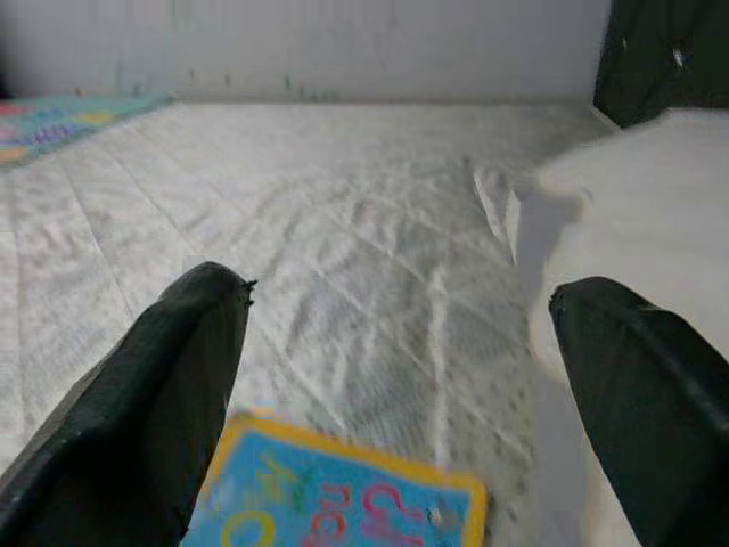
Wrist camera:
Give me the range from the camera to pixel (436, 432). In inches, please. Around 13.7 in.
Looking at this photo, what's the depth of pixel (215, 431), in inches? 3.4 in from the camera.
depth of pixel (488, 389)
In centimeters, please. It's 38.3 cm away.
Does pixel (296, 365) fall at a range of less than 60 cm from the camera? yep
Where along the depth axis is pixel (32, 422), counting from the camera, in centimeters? It's roughly 35.6 cm from the lens.
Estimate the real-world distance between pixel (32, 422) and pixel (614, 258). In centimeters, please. Looks like 43.8 cm.
